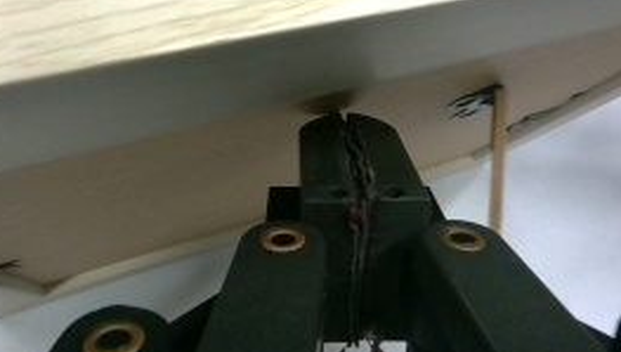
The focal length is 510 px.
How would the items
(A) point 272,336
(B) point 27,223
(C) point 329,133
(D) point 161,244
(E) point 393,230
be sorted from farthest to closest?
(D) point 161,244
(B) point 27,223
(C) point 329,133
(E) point 393,230
(A) point 272,336

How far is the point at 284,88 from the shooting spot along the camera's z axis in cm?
8.0

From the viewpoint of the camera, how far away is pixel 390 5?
0.274ft

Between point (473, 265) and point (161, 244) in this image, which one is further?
point (161, 244)

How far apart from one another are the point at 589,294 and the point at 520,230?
0.136ft

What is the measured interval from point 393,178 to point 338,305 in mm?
23

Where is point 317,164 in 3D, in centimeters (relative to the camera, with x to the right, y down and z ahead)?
(0.1, -0.2, 9.1)

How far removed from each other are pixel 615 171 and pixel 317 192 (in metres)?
0.281

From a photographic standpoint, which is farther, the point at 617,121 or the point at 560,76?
the point at 617,121

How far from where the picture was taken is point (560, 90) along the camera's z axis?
0.698ft

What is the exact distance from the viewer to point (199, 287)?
0.228m

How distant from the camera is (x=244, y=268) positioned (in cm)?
6.8

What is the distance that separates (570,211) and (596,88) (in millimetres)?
82

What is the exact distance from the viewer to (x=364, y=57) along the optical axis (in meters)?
0.080

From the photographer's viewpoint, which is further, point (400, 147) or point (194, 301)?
point (194, 301)

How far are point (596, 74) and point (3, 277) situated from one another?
23.2 cm

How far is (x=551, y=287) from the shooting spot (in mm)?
251

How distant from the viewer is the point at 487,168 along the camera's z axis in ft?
0.957

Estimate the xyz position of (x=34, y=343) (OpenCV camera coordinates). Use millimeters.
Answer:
(-111, 67, 205)

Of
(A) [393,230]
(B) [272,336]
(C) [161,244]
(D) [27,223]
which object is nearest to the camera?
(B) [272,336]

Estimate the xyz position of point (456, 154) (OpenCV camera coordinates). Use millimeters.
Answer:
(76, -11, 268)

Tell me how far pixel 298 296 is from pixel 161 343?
0.055 feet

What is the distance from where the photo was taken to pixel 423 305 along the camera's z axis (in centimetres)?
7.8
